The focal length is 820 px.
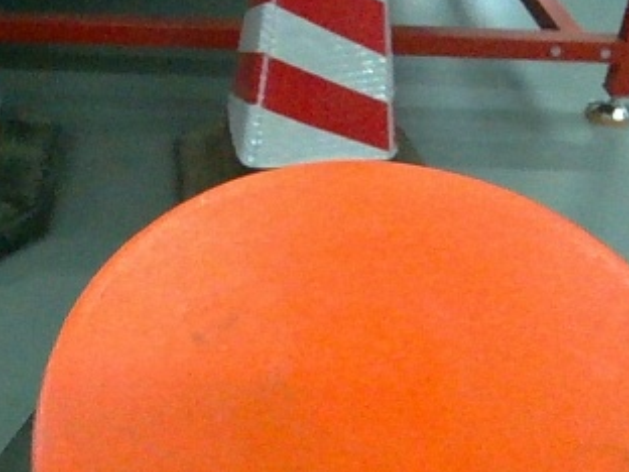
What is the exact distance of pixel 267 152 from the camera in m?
1.021

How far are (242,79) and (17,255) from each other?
14.53 inches

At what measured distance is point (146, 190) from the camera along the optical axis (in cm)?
115.7

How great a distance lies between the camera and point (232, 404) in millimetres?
77

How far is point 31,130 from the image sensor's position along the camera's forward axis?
3.777ft

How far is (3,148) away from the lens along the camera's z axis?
1.096m

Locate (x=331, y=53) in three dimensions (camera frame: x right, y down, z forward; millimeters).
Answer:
(19, -223, 978)

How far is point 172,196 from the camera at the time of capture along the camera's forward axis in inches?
45.09

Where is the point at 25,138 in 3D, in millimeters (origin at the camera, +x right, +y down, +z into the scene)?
(-415, -140, 1126)

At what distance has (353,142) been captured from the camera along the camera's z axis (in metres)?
1.033

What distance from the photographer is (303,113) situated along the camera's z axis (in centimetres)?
100.8

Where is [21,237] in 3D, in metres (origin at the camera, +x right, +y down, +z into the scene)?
(-0.376, 0.002, 1.016)

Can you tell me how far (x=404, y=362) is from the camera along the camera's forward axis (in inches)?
3.11
